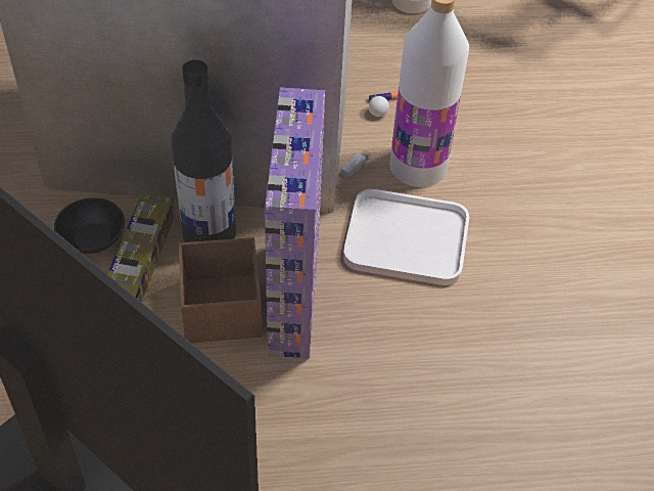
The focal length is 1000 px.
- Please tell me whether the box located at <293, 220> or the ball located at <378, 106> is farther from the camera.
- The more distant is the ball.
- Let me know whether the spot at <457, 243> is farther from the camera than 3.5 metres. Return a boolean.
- False
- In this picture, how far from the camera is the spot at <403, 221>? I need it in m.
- It's roughly 1.44 metres from the lens.
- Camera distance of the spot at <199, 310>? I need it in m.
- The camera is 1.25 metres from the spot at <199, 310>.
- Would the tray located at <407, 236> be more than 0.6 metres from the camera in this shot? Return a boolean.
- True
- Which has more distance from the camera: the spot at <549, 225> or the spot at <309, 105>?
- My answer is the spot at <549, 225>.
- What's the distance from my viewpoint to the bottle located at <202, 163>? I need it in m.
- About 1.26 metres.
